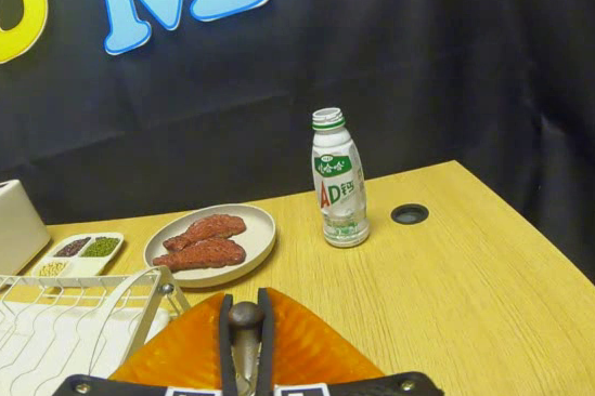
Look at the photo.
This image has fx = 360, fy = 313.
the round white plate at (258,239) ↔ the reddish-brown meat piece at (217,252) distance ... 6.4 centimeters.
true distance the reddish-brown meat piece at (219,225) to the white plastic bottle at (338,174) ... 22.7 centimeters.
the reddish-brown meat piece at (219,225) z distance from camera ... 53.4 centimeters.
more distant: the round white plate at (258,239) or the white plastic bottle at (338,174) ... The round white plate.
